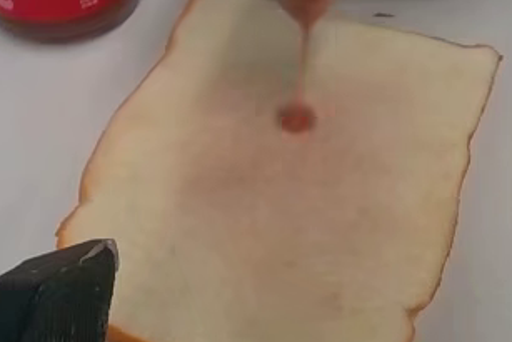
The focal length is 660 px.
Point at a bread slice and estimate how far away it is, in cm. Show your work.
Location: (284, 254)
Endpoints: (94, 152), (451, 245)
Span in pixels = sqrt((451 - 94)^2 + (245 - 152)^2) = 369 px
Physical span: about 10.3 cm
Distance = focal length * physical span / span in pixels = 660 * 10.3 / 369 = 18.4 cm
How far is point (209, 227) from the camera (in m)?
0.176
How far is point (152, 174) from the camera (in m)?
0.184
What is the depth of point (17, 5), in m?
0.218
